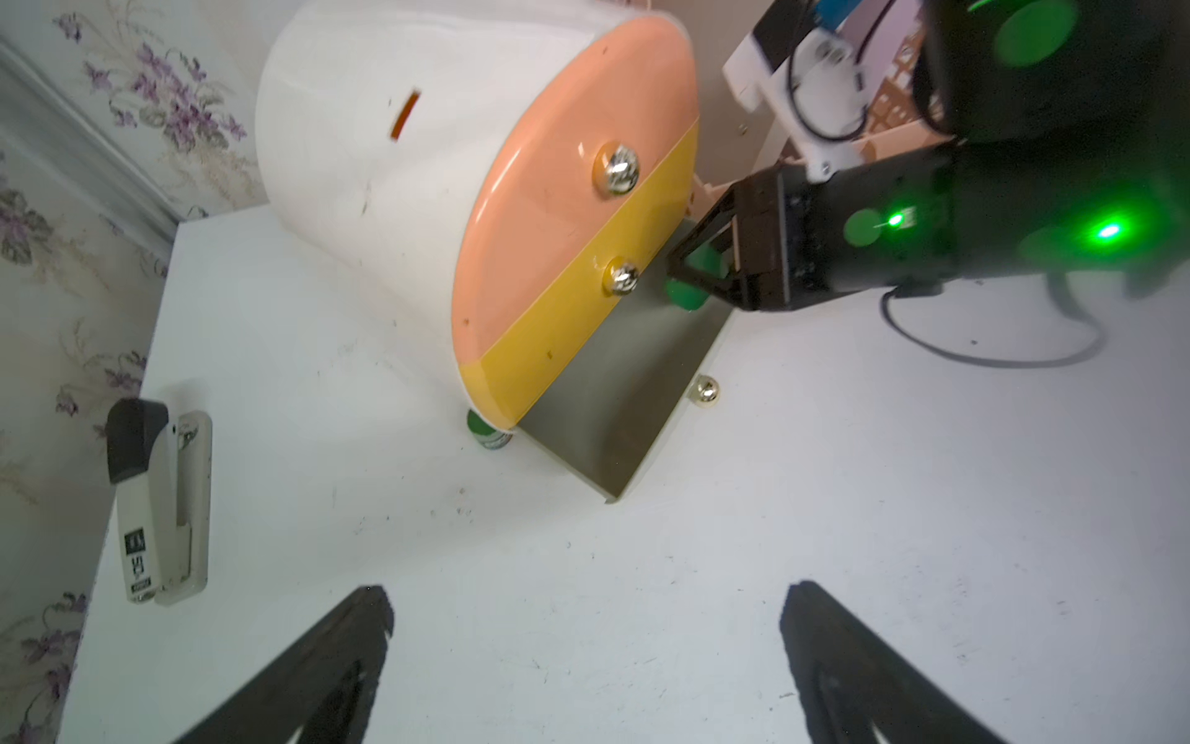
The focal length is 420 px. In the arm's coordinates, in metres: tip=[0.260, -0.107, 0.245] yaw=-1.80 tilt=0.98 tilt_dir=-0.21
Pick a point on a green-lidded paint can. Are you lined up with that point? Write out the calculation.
Green-lidded paint can: pixel (686, 296)
Where the gripper would land, going straight down: (600, 612)
Error right in the image ≈ 0.065 m
Error up in the image ≈ 0.176 m
Image right, in the arm's axes = (cos(yaw), sin(yaw)) = (cos(-1.80), sin(-1.80)) = (-0.227, -0.974)
Image up, in the arm's axes = (-sin(yaw), cos(yaw)) = (0.974, -0.227)
Move = error right × image right + error up × image up = 0.065 × (-0.227, -0.974) + 0.176 × (0.974, -0.227) = (0.157, -0.103) m
Target = tip + move = (0.260, -0.107) + (0.157, -0.103) = (0.417, -0.210) m
Distance to move = √(0.157² + (-0.103)²) = 0.188 m
Lined up (within 0.02 m)? 0.188 ≥ 0.02, so no
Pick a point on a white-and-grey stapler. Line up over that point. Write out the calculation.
White-and-grey stapler: pixel (160, 503)
Where the gripper would land, going straight down: (600, 612)
Error right in the image ≈ -0.331 m
Error up in the image ≈ 0.070 m
Image right, in the arm's axes = (cos(yaw), sin(yaw)) = (cos(-1.80), sin(-1.80)) = (-0.227, -0.974)
Image up, in the arm's axes = (-sin(yaw), cos(yaw)) = (0.974, -0.227)
Move = error right × image right + error up × image up = -0.331 × (-0.227, -0.974) + 0.070 × (0.974, -0.227) = (0.143, 0.307) m
Target = tip + move = (0.260, -0.107) + (0.143, 0.307) = (0.403, 0.200) m
Distance to move = √(0.143² + 0.307²) = 0.339 m
Already lined up (within 0.02 m)? 0.339 ≥ 0.02, so no
